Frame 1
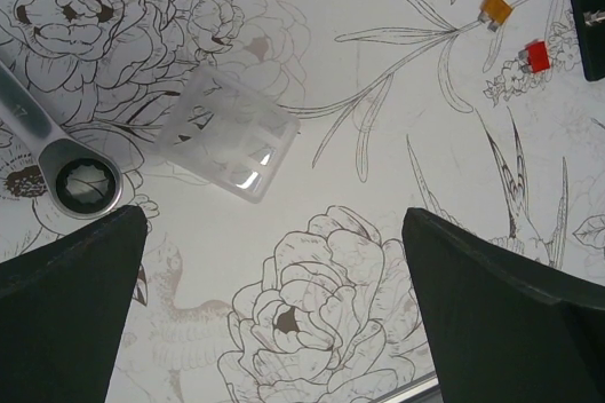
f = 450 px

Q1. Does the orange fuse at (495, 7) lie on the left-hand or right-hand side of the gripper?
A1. right

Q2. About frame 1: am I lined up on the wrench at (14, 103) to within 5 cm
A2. no

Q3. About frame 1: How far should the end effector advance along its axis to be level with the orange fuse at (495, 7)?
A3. approximately 17.2 cm

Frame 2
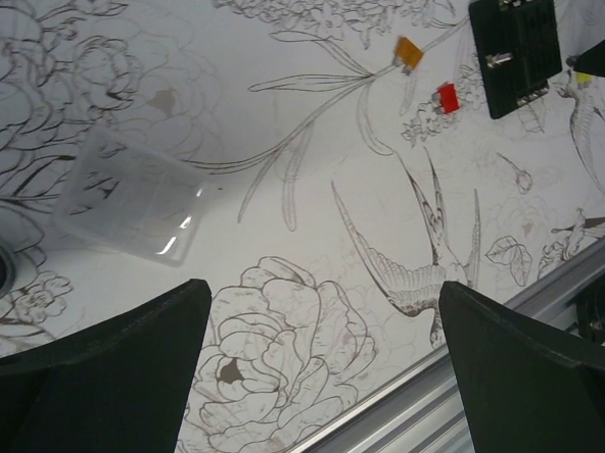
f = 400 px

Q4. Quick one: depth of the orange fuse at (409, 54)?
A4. approximately 26.2 cm

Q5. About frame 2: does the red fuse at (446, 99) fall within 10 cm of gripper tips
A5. no

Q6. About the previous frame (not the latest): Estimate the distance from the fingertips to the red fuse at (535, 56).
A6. approximately 24.4 cm

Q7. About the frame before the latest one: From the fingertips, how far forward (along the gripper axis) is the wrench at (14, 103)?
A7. approximately 6.7 cm

